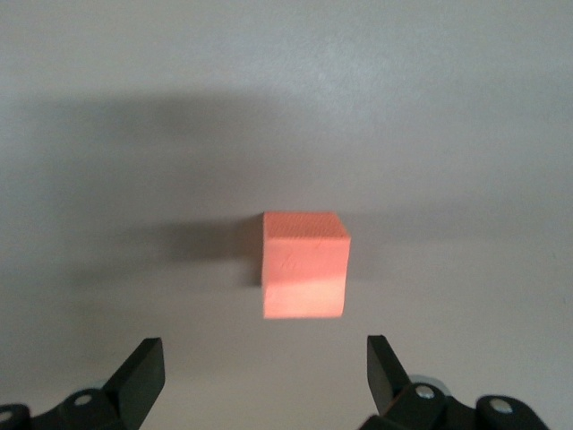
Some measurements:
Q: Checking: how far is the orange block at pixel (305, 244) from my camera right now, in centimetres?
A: I'd say 23.4 centimetres.
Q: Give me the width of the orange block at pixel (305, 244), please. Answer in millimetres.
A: Probably around 58 millimetres.
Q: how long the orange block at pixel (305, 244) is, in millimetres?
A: About 82 millimetres, I think.
